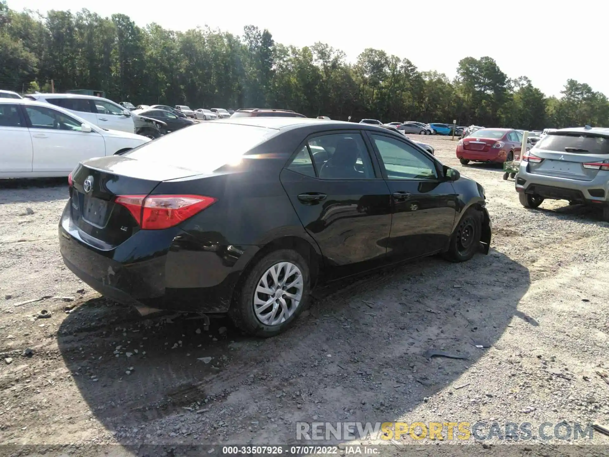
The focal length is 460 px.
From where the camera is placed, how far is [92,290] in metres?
4.24

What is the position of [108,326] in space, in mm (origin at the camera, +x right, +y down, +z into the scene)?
(-1526, 760, 3604)

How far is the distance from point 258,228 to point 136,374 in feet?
4.12

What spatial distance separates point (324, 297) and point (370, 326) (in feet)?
2.16

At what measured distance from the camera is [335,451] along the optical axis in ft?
8.21

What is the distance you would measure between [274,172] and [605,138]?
765 cm

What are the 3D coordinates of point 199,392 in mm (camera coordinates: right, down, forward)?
(-658, 1033, 2912)

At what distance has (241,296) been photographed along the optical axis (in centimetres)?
331

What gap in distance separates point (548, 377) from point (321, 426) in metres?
1.77

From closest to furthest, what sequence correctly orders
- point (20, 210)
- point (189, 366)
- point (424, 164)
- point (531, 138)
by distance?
point (189, 366) → point (424, 164) → point (20, 210) → point (531, 138)

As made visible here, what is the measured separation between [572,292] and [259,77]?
78317mm

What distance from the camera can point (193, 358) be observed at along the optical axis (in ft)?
10.8

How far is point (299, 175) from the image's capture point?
362 centimetres

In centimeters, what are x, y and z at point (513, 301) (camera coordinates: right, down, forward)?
(209, 73, 463)

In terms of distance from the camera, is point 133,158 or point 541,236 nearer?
point 133,158

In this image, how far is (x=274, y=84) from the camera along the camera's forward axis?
78.1m

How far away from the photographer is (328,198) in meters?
3.76

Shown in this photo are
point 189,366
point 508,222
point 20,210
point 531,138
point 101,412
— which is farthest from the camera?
point 531,138

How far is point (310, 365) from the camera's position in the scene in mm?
3301

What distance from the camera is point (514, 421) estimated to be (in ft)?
9.27

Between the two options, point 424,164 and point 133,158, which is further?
point 424,164

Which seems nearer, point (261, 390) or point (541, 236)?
point (261, 390)

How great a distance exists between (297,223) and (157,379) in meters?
1.45
